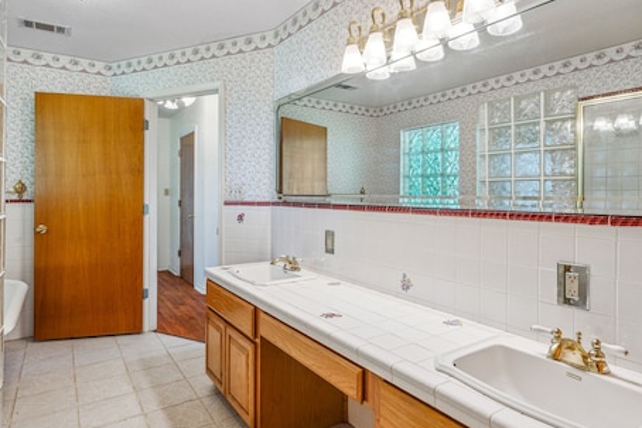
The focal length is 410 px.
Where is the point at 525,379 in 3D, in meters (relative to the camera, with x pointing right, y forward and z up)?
(0.61, 1.20, -0.49)

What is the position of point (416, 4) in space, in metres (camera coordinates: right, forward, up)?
(0.44, 1.83, 0.95)

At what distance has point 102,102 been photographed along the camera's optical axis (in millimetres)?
3488

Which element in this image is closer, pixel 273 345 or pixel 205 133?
pixel 273 345

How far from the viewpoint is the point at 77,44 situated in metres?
3.43

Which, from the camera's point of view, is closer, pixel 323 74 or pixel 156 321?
pixel 323 74

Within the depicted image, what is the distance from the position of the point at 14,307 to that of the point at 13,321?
161mm

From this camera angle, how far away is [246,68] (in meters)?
3.14

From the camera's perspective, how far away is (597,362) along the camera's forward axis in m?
1.05

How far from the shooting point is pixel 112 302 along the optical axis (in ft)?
11.7

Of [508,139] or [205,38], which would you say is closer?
[508,139]

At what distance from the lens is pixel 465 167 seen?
1541 mm

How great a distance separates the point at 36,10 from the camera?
2.86 metres

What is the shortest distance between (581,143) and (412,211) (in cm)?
74

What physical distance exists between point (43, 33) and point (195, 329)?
268 cm

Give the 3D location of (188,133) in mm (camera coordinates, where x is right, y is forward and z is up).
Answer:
(-1644, 5167, 1011)

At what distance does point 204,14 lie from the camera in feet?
9.27

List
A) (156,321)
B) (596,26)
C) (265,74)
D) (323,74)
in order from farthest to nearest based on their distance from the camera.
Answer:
1. (156,321)
2. (265,74)
3. (323,74)
4. (596,26)

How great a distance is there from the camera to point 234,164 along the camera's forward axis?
3161mm

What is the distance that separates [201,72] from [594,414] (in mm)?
3306

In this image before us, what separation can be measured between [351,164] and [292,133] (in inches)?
30.0

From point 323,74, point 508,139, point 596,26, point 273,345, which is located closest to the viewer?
point 596,26

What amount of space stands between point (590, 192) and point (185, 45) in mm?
3217
